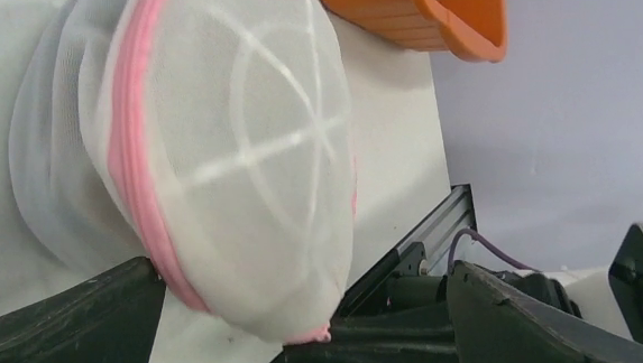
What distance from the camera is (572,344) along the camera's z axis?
80mm

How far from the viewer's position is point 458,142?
0.742m

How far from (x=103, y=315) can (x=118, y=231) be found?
6.8 centimetres

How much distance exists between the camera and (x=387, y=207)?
53.7cm

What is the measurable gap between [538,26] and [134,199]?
0.641 metres

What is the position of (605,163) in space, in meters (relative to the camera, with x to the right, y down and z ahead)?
(0.376, -0.024, 0.643)

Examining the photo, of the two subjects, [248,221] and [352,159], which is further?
[352,159]

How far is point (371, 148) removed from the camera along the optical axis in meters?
0.513

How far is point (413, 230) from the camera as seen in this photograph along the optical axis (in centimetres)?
59.2

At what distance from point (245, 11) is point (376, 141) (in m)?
0.361

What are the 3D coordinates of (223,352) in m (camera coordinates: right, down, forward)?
(-0.066, 0.116, 0.321)

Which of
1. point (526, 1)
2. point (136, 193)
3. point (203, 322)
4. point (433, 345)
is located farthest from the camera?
point (526, 1)

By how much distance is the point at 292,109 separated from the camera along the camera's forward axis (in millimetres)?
181

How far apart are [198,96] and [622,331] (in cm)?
19.8

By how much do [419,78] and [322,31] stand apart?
0.444 m

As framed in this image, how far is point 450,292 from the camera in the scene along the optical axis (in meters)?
0.145

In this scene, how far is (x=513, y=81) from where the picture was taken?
2.224 ft

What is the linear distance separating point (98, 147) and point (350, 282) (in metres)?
0.350

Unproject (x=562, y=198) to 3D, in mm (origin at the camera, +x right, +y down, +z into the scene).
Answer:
(340, 25, 684)

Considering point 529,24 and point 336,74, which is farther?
point 529,24

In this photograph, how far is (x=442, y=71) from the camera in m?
0.725

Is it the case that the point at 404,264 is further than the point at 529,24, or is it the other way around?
the point at 529,24

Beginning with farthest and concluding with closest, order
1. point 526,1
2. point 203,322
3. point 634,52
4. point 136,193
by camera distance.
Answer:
1. point 526,1
2. point 634,52
3. point 203,322
4. point 136,193
